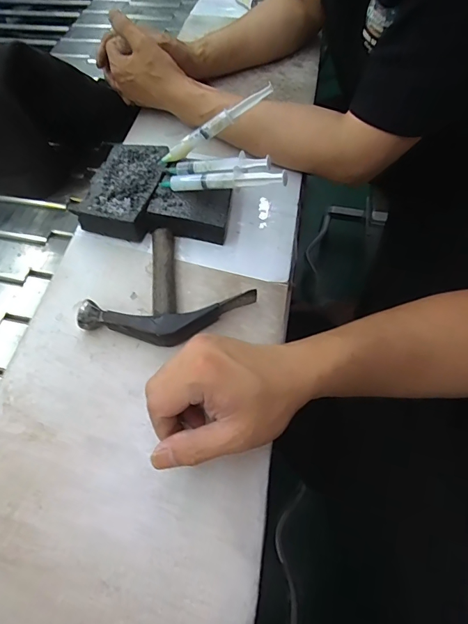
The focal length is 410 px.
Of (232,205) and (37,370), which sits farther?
(232,205)

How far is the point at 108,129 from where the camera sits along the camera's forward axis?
59.2 cm

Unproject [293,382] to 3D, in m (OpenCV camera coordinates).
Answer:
(0.043, 0.051, 0.314)

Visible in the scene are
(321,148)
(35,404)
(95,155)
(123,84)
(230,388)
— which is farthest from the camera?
(95,155)

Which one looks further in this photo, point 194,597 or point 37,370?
point 37,370

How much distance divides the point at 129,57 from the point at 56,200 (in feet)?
0.722

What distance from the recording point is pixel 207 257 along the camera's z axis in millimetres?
442

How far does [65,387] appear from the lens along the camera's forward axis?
370 mm

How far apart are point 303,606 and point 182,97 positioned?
925mm

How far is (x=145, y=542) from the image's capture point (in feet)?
1.044

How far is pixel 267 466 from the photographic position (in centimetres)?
34.5

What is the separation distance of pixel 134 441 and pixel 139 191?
265 mm

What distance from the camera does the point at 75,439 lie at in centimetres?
35.0

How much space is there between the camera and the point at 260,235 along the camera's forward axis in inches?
18.03

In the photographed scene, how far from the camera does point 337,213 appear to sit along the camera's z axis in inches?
51.84

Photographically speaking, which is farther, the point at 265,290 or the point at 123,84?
the point at 123,84

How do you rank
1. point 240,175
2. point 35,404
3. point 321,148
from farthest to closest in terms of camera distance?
point 321,148
point 240,175
point 35,404

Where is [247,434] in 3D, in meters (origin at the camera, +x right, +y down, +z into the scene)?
(0.008, 0.084, 0.299)

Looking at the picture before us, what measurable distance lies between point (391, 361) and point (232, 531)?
18.5cm

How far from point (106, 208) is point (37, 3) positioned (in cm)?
89.4

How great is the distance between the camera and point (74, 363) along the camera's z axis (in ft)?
1.251

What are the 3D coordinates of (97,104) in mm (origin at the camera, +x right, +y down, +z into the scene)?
(-202, -307, 557)

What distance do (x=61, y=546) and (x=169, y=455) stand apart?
112mm
